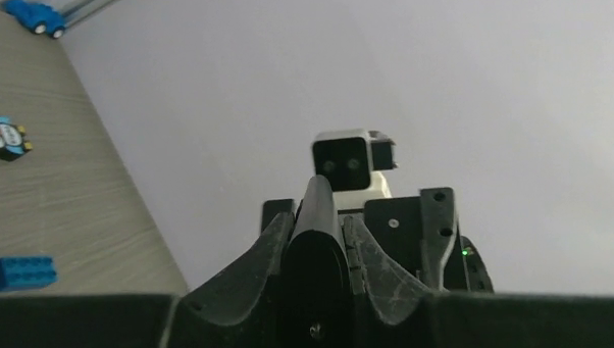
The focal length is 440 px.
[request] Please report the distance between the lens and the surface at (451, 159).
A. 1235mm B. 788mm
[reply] B
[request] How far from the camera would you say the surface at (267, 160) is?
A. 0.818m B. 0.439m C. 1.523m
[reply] A
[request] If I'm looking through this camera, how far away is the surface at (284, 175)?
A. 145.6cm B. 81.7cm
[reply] B
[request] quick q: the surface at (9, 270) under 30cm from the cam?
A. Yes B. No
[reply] B
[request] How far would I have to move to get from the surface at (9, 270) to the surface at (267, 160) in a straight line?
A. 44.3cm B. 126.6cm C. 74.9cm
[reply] A
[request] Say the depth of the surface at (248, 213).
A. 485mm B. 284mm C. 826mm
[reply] C
